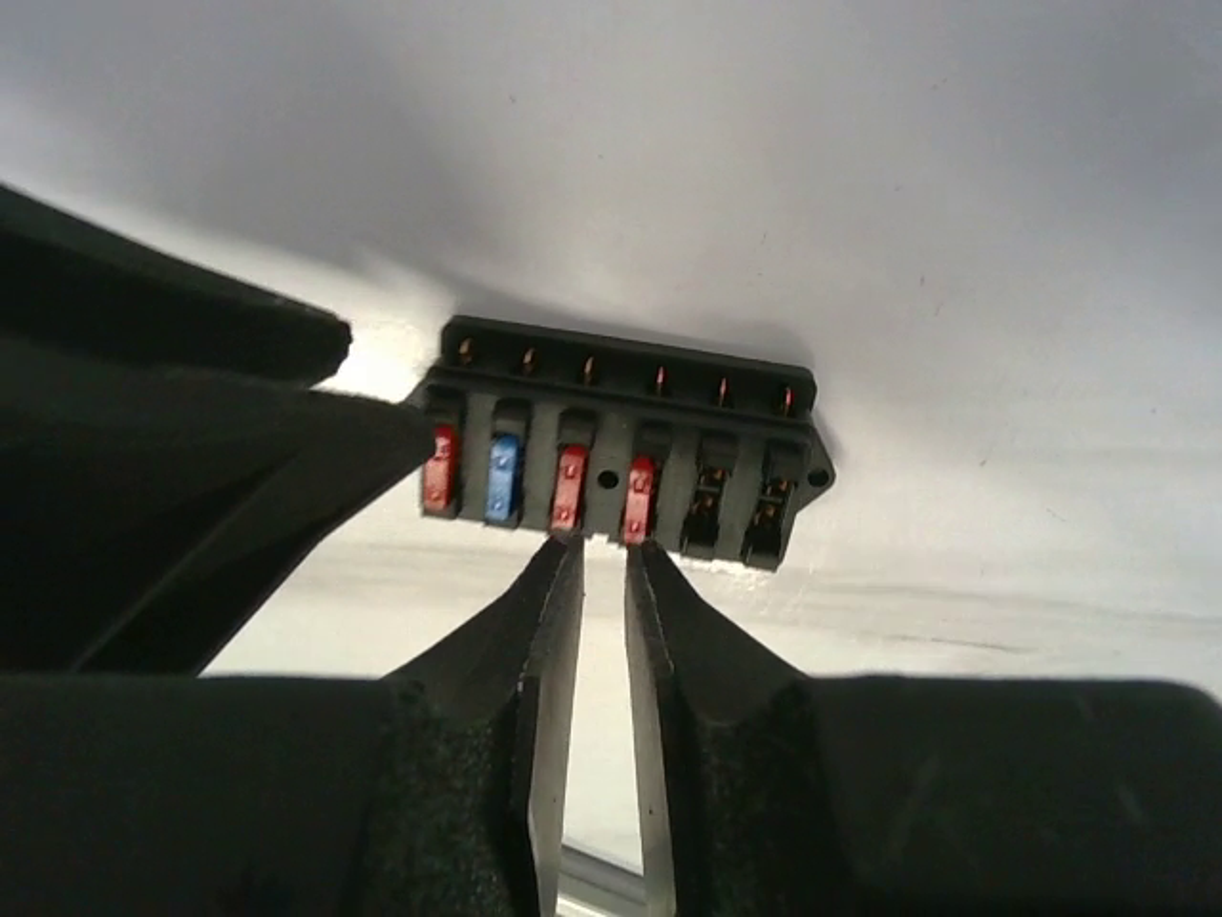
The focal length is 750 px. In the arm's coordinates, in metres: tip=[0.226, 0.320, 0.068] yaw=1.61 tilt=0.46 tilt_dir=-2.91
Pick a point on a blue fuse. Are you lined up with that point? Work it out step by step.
Blue fuse: pixel (506, 447)
Spot straight below the gripper: (606, 481)
Offset right in the picture ≈ -0.023 m
Offset up in the picture ≈ 0.009 m
Picture right, in the arm's axes = (cos(yaw), sin(yaw)) = (cos(1.61), sin(1.61)) = (-0.039, 0.999)
Picture up, in the arm's axes = (-sin(yaw), cos(yaw)) = (-0.999, -0.039)
Move = offset right × picture right + offset up × picture up = -0.023 × (-0.039, 0.999) + 0.009 × (-0.999, -0.039) = (-0.008, -0.023) m
Goal = tip + move = (0.226, 0.320) + (-0.008, -0.023) = (0.218, 0.297) m
Distance to move = √((-0.008)² + (-0.023)²) = 0.024 m
Lined up (within 0.02 m)? 0.024 ≥ 0.02, so no
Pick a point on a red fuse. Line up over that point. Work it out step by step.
Red fuse: pixel (569, 472)
Spot straight below the gripper: (606, 481)
Offset right in the picture ≈ -0.008 m
Offset up in the picture ≈ 0.003 m
Picture right, in the arm's axes = (cos(yaw), sin(yaw)) = (cos(1.61), sin(1.61)) = (-0.039, 0.999)
Picture up, in the arm's axes = (-sin(yaw), cos(yaw)) = (-0.999, -0.039)
Move = offset right × picture right + offset up × picture up = -0.008 × (-0.039, 0.999) + 0.003 × (-0.999, -0.039) = (-0.003, -0.008) m
Goal = tip + move = (0.226, 0.320) + (-0.003, -0.008) = (0.223, 0.312) m
Distance to move = √((-0.003)² + (-0.008)²) = 0.009 m
Lined up already (within 0.02 m)? 0.009 < 0.02, so yes
